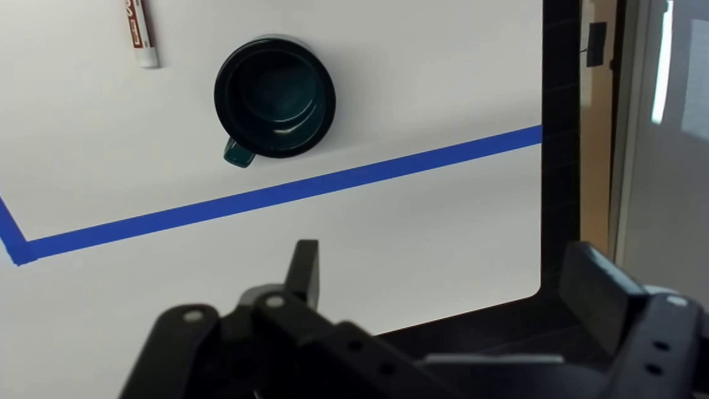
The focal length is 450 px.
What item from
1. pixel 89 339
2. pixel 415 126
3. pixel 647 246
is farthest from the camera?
pixel 647 246

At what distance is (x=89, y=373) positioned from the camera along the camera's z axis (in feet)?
1.975

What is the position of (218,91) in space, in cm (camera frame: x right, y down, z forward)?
(-11.5, -9.1, 38.4)

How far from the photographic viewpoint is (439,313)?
2.139ft

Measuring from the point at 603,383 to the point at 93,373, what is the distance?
0.684m

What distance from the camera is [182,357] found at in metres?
0.093

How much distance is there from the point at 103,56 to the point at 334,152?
0.246 metres

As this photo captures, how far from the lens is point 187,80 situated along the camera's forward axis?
45.8 centimetres

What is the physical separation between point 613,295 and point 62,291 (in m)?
0.596

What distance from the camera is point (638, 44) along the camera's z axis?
1.257m

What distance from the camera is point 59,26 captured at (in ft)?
1.381

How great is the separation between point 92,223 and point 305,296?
475 mm

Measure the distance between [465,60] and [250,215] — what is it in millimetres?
298

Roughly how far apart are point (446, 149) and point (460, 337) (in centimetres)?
134.6

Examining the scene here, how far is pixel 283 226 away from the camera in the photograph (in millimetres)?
549

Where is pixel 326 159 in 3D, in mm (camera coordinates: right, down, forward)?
(-32, -46, 519)

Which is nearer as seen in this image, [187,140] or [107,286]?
[187,140]

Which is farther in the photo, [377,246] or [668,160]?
[668,160]

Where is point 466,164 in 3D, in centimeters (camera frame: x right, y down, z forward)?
(13.5, -4.2, 55.1)

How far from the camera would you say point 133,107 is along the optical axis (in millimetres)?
461

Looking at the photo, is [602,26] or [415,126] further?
[602,26]

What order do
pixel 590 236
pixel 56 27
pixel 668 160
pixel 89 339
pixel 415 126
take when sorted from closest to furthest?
pixel 56 27
pixel 415 126
pixel 89 339
pixel 668 160
pixel 590 236

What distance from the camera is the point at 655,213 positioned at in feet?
4.439
